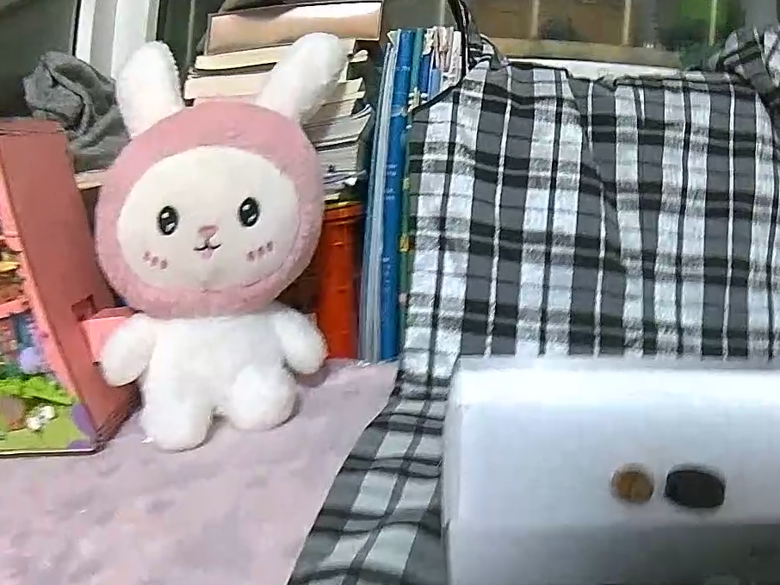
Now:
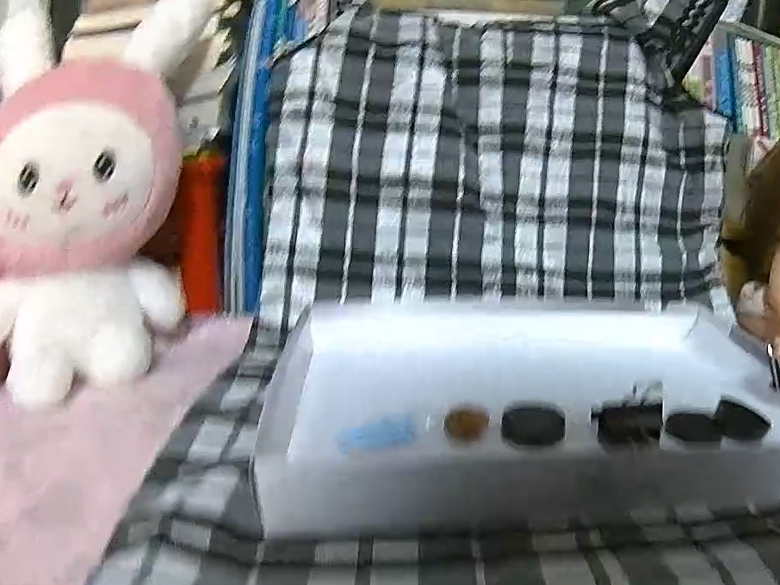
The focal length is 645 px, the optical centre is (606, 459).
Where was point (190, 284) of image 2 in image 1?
[328, 330]
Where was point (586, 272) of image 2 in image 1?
[722, 330]
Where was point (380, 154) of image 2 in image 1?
[521, 209]
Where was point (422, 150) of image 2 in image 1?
[563, 206]
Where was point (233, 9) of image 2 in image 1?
[361, 56]
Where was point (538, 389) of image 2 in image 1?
[695, 452]
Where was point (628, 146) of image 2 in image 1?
[758, 206]
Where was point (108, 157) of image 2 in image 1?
[252, 202]
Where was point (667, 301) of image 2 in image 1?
out of view
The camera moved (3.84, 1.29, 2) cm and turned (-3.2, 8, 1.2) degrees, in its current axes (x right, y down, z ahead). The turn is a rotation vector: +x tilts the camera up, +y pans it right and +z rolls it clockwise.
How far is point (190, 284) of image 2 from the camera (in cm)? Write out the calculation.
Same point in image 1: (328, 330)
Lens distortion: too large to triangulate
Depth by eye ≈ 43.9 cm
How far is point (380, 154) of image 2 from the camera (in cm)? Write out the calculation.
Same point in image 1: (521, 209)
Lens distortion: too large to triangulate
Depth by eye ≈ 43.9 cm
